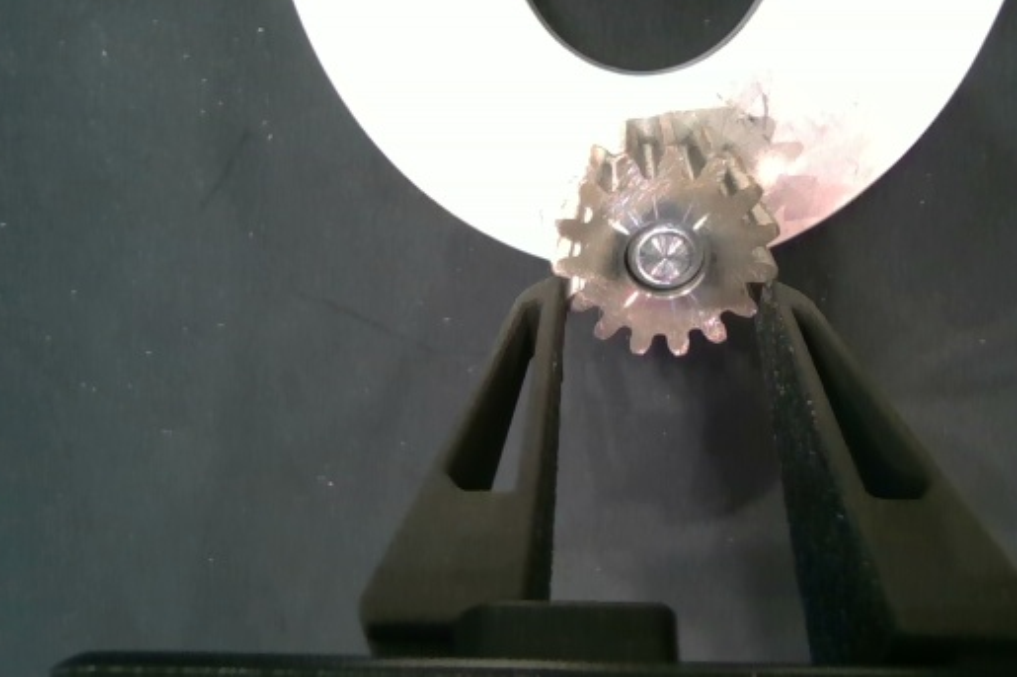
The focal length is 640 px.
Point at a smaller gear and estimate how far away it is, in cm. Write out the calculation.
Pixel: (670, 231)
Opposite edges: (560, 240), (768, 250)
Apparent size = sqrt((768 - 560)**2 + (250 - 240)**2) = 208 px
Physical size ~ 3.7 cm
Distance = focal length * physical size / apparent size = 640 * 3.7 / 208 = 11.4 cm
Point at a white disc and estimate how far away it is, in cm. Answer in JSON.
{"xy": [484, 107], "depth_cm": 13.0}
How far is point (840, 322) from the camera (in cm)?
16.2
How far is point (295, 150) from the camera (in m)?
0.143
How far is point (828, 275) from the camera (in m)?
0.155
